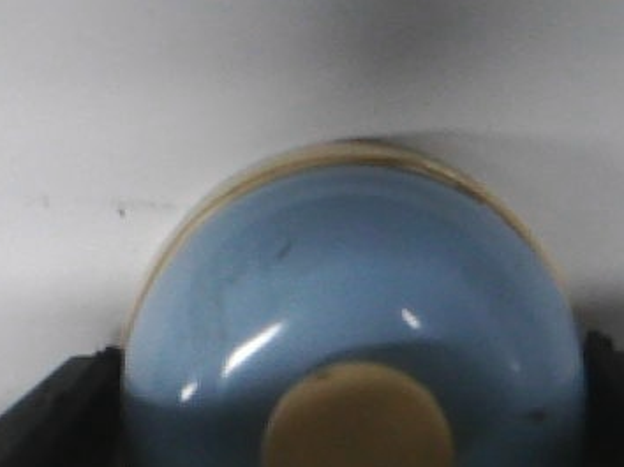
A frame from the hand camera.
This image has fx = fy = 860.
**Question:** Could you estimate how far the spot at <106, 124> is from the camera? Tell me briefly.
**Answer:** Looks like 5.0 in.

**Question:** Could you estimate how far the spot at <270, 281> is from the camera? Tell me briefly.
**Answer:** Looks like 3.7 in.

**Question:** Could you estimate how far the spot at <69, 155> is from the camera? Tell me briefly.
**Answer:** Looks like 5.1 in.

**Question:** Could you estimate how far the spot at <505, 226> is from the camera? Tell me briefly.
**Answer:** Looks like 4.1 in.

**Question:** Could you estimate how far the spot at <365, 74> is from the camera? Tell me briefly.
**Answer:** Looks like 4.9 in.

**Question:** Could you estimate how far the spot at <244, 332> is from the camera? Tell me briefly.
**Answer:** Looks like 3.7 in.

